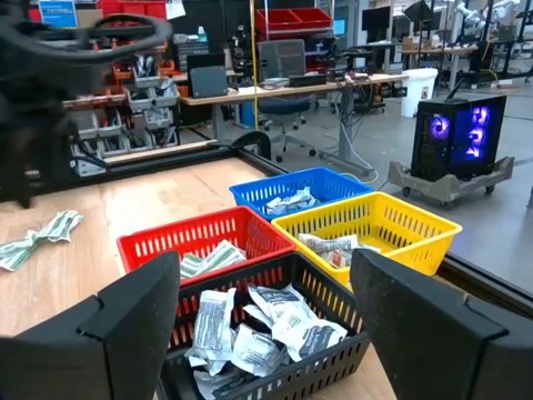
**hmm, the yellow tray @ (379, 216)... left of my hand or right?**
Right.

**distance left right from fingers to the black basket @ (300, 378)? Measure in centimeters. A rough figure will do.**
Right by 4 cm.

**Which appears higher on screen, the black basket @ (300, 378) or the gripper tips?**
The gripper tips.

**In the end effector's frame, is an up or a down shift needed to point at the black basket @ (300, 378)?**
Down.

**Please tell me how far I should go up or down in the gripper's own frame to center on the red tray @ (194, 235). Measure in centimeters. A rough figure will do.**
Down by 12 cm.

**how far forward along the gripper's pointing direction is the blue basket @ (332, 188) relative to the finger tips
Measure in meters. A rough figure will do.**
~0.38 m.

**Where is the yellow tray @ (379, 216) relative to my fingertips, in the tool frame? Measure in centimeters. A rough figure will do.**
Right by 17 cm, then down by 11 cm, then forward by 30 cm.

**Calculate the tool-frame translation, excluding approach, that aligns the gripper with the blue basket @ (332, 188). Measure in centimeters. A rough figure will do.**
Right by 13 cm, then down by 10 cm.

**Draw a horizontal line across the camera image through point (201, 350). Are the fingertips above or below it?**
Above.

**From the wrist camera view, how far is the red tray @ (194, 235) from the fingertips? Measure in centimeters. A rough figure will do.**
~30 cm.

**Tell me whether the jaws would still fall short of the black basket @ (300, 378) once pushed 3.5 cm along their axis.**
Yes.

